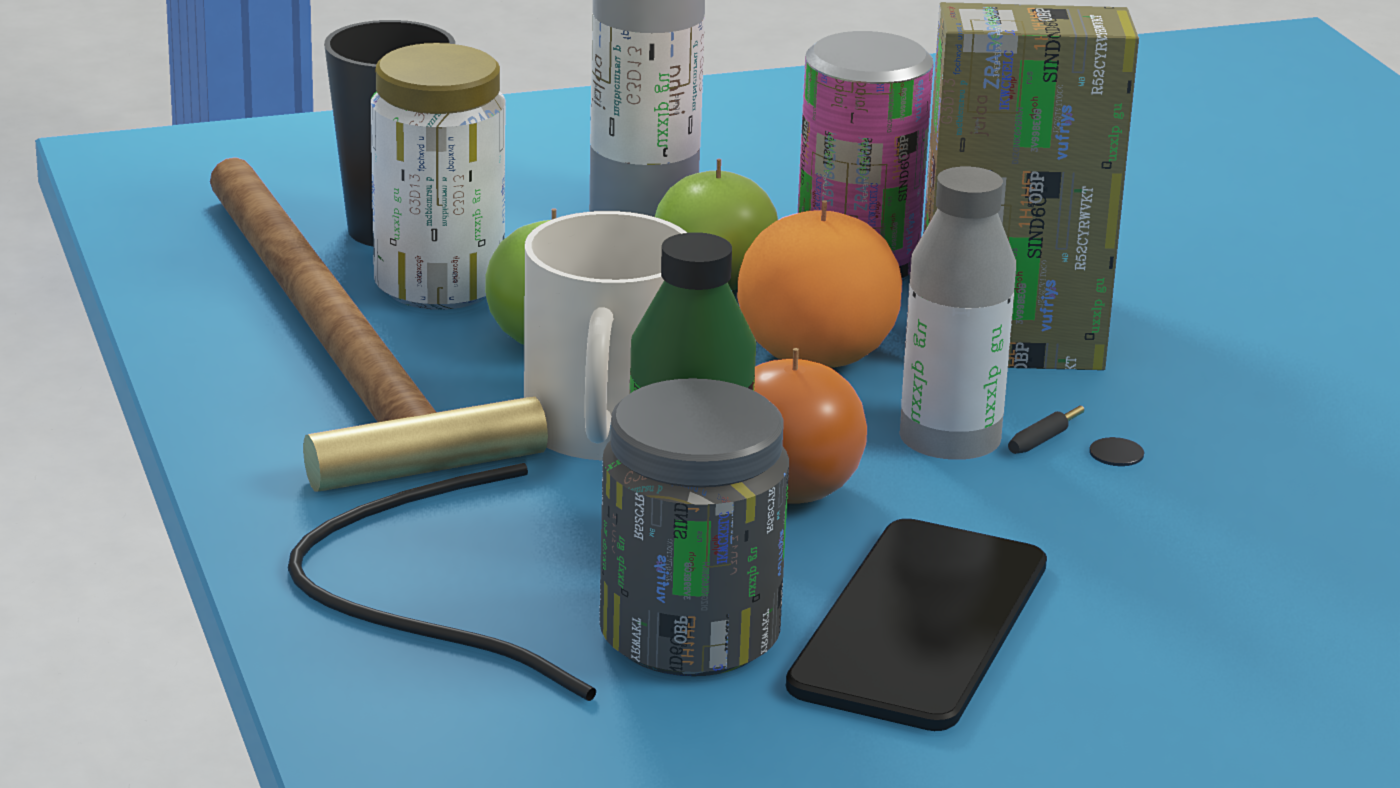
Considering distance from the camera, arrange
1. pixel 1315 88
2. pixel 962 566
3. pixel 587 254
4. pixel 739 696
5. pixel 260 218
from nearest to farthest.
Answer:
pixel 739 696 → pixel 962 566 → pixel 587 254 → pixel 260 218 → pixel 1315 88

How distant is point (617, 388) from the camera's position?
1.447 meters

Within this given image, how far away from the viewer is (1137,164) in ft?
5.905

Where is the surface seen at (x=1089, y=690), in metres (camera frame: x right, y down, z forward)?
(0.162, 0.123, 1.300)

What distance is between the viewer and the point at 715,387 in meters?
1.303

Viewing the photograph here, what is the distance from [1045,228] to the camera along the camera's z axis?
5.009 feet

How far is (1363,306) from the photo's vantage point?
1640 millimetres

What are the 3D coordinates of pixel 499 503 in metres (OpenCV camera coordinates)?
(-0.091, 0.050, 1.424)

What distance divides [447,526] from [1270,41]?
0.802 metres

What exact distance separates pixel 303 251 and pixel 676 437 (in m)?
0.398

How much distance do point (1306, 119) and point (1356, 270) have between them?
8.42 inches

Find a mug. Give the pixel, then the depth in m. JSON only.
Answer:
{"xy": [587, 318], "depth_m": 1.431}

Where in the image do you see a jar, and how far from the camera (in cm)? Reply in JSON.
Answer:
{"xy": [693, 527], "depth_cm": 126.0}

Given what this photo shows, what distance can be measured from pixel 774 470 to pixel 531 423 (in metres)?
0.207

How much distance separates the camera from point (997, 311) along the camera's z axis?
1.445 m

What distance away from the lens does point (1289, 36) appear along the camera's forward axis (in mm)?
1994

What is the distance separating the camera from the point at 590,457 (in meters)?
1.464

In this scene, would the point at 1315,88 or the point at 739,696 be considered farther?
the point at 1315,88

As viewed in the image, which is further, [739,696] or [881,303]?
[881,303]
